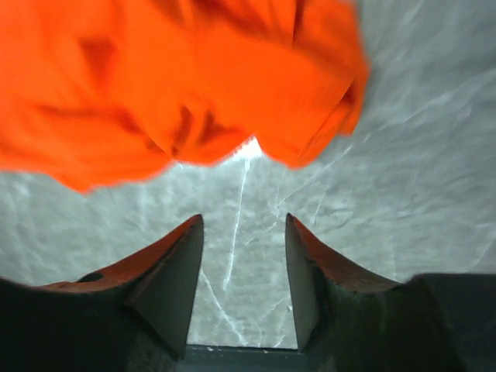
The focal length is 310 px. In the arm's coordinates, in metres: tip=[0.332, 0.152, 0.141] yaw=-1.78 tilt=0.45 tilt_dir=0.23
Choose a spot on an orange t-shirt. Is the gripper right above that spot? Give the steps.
Orange t-shirt: pixel (119, 88)
Spot straight below the gripper: (274, 152)
Error right in the picture ≈ -0.115 m
Error up in the picture ≈ 0.047 m
Picture right, in the arm's axes = (cos(yaw), sin(yaw)) = (cos(-1.78), sin(-1.78)) = (-0.208, -0.978)
Picture up, in the arm's axes = (-sin(yaw), cos(yaw)) = (0.978, -0.208)
Move = error right × picture right + error up × picture up = -0.115 × (-0.208, -0.978) + 0.047 × (0.978, -0.208) = (0.070, 0.103) m
Target = tip + move = (0.332, 0.152) + (0.070, 0.103) = (0.402, 0.255) m
Distance to move = √(0.070² + 0.103²) = 0.125 m
Lined up (within 0.02 m)? 0.125 ≥ 0.02, so no
